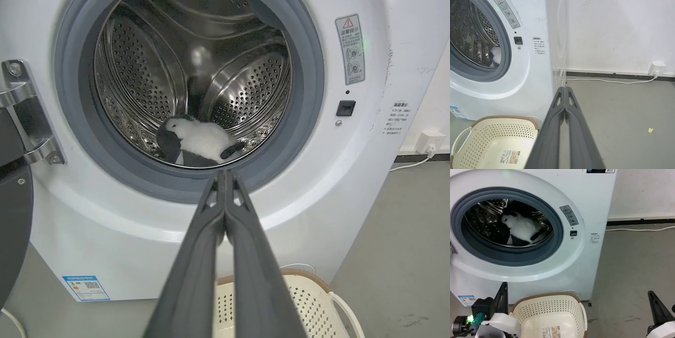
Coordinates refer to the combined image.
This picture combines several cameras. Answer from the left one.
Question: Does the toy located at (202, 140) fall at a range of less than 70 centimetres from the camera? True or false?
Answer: true

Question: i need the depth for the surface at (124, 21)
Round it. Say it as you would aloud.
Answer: fifty-six centimetres

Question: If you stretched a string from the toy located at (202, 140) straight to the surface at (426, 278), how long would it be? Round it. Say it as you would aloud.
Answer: seventy-one centimetres

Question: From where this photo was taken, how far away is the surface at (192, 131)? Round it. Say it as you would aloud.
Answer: fifty-two centimetres

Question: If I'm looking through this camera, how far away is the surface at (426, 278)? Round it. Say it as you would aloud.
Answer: sixty centimetres

